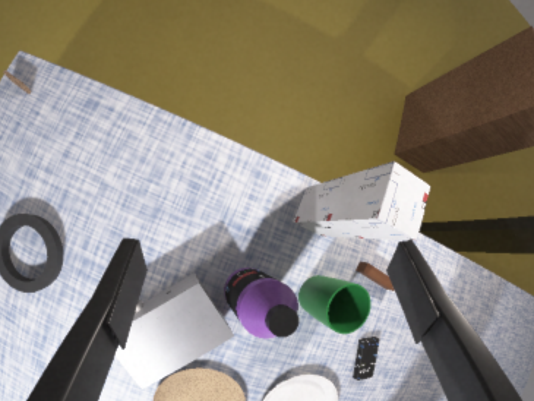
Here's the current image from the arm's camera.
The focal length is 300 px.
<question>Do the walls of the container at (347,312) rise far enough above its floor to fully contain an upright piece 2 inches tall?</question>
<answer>yes</answer>
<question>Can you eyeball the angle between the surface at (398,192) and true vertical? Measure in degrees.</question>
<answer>90 deg</answer>
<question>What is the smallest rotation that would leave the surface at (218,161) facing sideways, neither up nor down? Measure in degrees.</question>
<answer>90 deg</answer>
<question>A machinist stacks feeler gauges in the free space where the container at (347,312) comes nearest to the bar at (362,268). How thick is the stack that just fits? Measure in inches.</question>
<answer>2 inches</answer>
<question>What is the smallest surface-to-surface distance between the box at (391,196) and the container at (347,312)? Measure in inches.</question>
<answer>2 inches</answer>
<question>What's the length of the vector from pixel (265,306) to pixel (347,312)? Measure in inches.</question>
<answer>7 inches</answer>
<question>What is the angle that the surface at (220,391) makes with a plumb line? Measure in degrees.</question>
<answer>88 deg</answer>
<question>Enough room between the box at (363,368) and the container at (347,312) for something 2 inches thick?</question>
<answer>yes</answer>
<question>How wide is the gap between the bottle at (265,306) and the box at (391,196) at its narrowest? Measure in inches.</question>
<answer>3 inches</answer>
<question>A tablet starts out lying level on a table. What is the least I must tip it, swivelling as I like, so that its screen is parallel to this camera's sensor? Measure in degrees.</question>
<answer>17 deg</answer>
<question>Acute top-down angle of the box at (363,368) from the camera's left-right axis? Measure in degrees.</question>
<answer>86 deg</answer>
